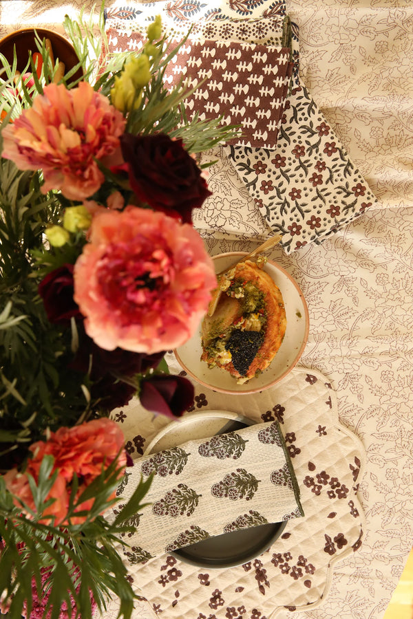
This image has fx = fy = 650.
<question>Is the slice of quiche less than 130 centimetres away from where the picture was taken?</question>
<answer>yes</answer>
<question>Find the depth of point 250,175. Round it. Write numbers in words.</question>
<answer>eighty-seven centimetres</answer>
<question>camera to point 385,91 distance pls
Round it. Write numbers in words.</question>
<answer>ninety centimetres</answer>
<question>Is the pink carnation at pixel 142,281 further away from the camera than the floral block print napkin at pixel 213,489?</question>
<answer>no</answer>
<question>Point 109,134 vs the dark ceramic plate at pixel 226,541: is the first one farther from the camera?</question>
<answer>no</answer>
